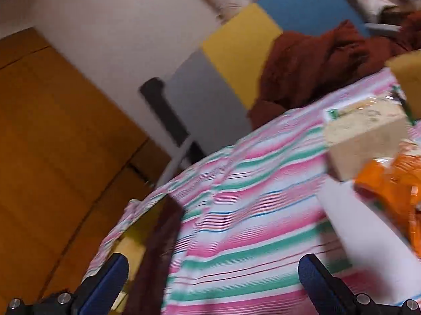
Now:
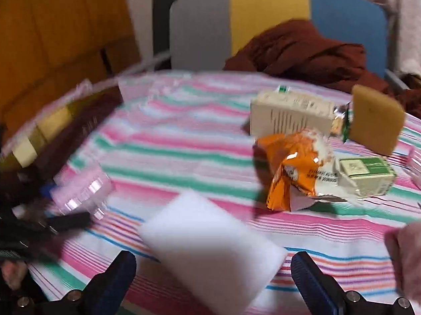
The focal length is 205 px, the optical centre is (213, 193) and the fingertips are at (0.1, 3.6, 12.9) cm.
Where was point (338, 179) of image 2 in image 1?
out of view
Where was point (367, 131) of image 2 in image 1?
out of view
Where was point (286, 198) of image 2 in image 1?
out of view
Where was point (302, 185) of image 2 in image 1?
out of view
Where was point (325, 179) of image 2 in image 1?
out of view
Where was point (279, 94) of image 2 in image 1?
[337, 121]
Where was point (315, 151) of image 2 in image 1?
out of view
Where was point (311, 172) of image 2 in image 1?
out of view
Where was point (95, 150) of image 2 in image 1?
[189, 274]
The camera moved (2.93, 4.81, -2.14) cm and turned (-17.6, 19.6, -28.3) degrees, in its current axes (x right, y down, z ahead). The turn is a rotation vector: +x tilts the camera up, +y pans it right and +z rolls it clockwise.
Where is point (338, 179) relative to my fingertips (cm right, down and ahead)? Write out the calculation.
Same point in image 1: out of view, so can't triangulate
Depth ≈ 14.1 cm
Right of the camera ≈ 10.0 cm
Down from the camera ≈ -1.1 cm
From the fingertips = (right, down, depth) − fingertips = (10.0, -1.1, 14.1) − (0.1, 3.6, 12.9) = (9.9, -4.7, 1.2) cm
Between the fingers? no
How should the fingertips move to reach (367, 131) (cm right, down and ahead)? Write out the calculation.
Same point in image 1: out of view, so can't triangulate
Depth ≈ 20.3 cm
Right of the camera ≈ 20.4 cm
Down from the camera ≈ -8.3 cm
From the fingertips = (right, down, depth) − fingertips = (20.4, -8.3, 20.3) − (0.1, 3.6, 12.9) = (20.3, -11.9, 7.4) cm
Between the fingers? no
